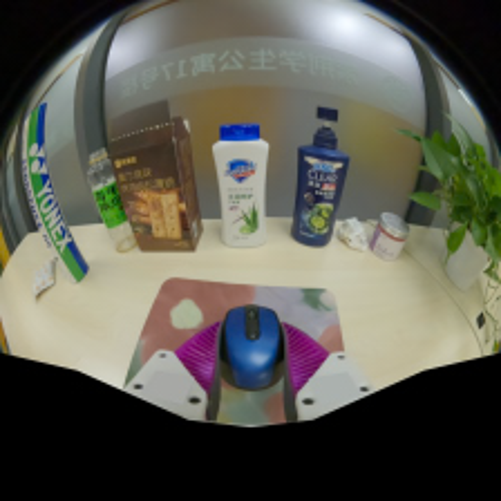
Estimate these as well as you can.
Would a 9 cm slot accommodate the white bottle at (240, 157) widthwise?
Yes.

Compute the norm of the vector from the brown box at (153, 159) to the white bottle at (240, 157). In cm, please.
Just about 12.3 cm.

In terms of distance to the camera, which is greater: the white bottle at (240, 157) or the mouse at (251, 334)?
The white bottle sits farther back.

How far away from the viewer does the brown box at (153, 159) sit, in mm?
Depth: 227 mm.

